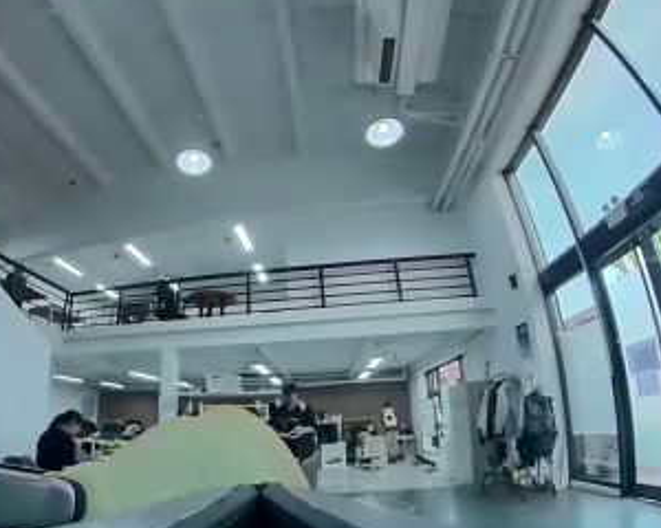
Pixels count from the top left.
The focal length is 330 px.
[request] What is the distance between the camera and the spot at pixel <333, 357>?
[reply] ~20.6 feet
[request] Please tell me the depth of the spot at pixel <192, 75> as seen from the camera.
[reply] ~14.5 feet
[request] How far off is the spot at pixel <186, 170> from the spot at pixel <192, 75>?
[reply] ~4.7 feet
[request] Can you tell how far the spot at pixel <364, 324> is from the camera?
[reply] ~16.7 feet
[request] Between the spot at pixel <311, 364> and the spot at pixel <27, 113>, what's the distance?
[reply] ~22.5 feet
